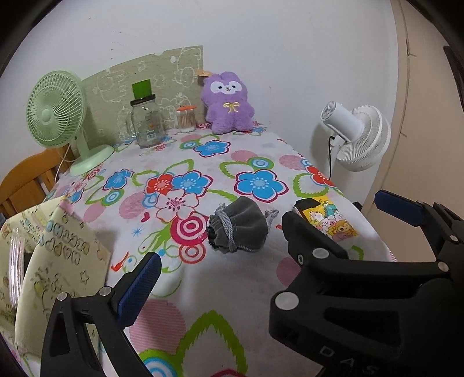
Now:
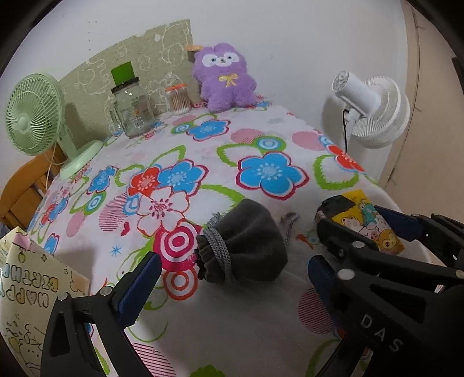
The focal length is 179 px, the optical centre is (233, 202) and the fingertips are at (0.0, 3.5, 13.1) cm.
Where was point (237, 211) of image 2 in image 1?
[236, 203]
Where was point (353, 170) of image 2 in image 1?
[324, 185]
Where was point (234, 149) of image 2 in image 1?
[233, 165]
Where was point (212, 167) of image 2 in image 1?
[216, 177]
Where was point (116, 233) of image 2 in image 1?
[136, 220]
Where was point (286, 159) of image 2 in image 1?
[273, 175]
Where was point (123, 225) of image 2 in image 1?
[143, 214]
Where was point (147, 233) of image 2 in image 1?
[165, 220]
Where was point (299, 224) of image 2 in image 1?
[278, 218]
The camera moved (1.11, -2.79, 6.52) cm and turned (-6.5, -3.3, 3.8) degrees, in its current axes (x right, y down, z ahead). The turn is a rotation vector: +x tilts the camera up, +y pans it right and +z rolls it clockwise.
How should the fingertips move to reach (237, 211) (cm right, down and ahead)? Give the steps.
Same point in image 1: (236, 203)
Lens distortion: small
With the camera's turn undone = (236, 203) rotated by (6.5, 3.3, -3.8) degrees = (246, 182)
Disparity in y = 182 - 211 = -29 px
Pixels from centre = 182 - 202 = -20 px
Depth = (focal length * move down - pixels from centre * move ahead) / disparity = (179 * (-2.79) - (-20) * 6.52) / (-29) = (-499.41 - (-130.4)) / (-29) = -369.01 / (-29) = 12.7 cm
Right of the camera = (x - centre x) * depth / focal length = (237 - 233) * 12.7 / 179 = 0.3 cm
Down from the camera = (y - centre y) * depth / focal length = (211 - 202) * 12.7 / 179 = 0.6 cm
Offset = (right, down, depth) - fingertips = (0.3, 0.6, 12.7) - (0.0, 3.5, 13.1) = (0.3, -2.9, -0.4) cm
If I closed now, would that point be between the fingertips? no
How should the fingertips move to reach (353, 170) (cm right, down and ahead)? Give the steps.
Same point in image 1: (324, 185)
Lens distortion: too large to triangulate
Estimated depth: about 18.6 cm
Right of the camera: about 15.0 cm
Down from the camera: about -4.1 cm
Offset = (right, down, depth) - fingertips = (15.0, -4.1, 18.6) - (0.0, 3.5, 13.1) = (15.0, -7.6, 5.5) cm
If I closed now, would that point be between the fingertips? no
